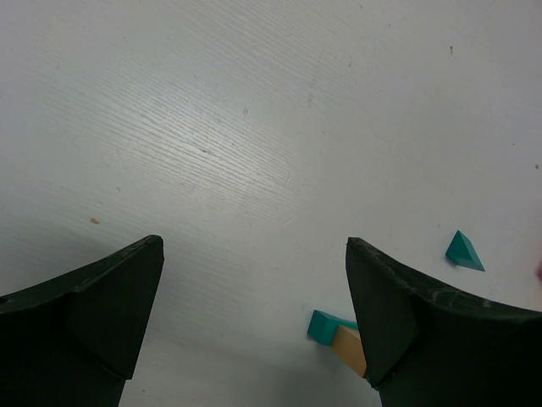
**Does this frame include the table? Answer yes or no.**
yes

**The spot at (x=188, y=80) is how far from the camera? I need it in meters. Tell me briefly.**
The camera depth at the spot at (x=188, y=80) is 0.273 metres.

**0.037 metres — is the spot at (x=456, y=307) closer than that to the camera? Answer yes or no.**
no

